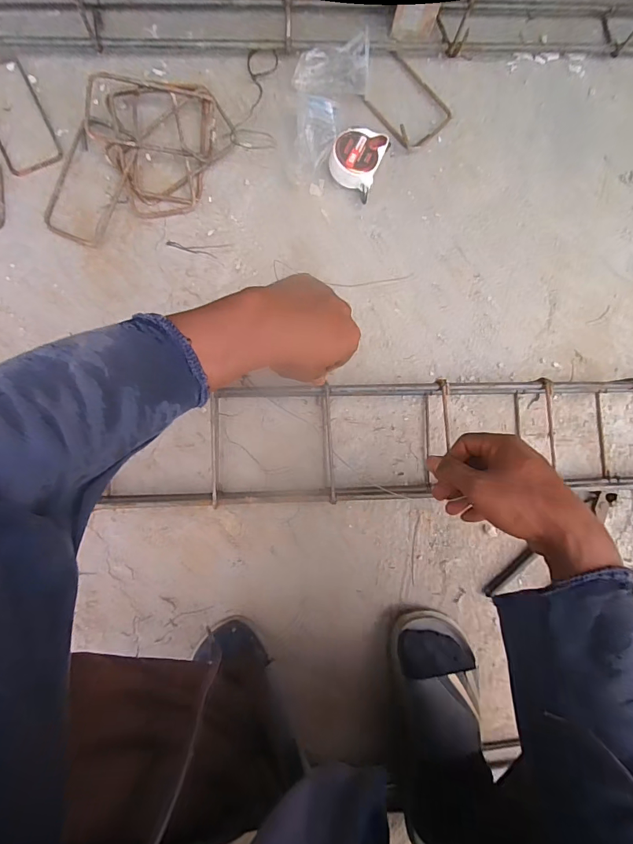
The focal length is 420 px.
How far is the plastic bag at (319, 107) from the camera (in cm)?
54.4
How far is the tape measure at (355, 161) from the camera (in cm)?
55.7
